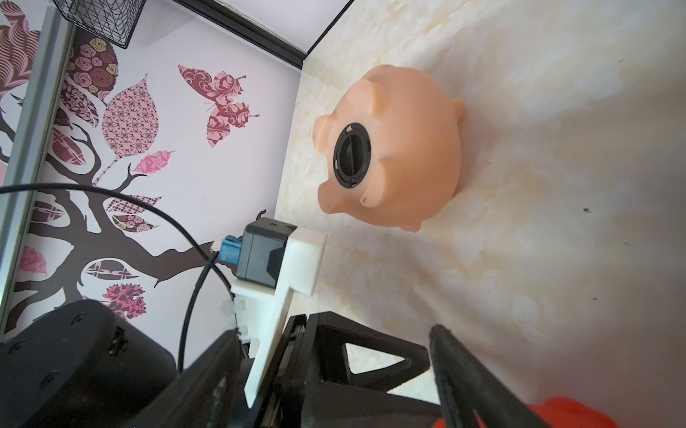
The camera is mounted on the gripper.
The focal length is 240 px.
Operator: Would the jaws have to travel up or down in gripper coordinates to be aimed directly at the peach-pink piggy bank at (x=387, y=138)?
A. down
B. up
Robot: B
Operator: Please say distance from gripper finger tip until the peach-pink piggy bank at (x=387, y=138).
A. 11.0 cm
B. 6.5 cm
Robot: A
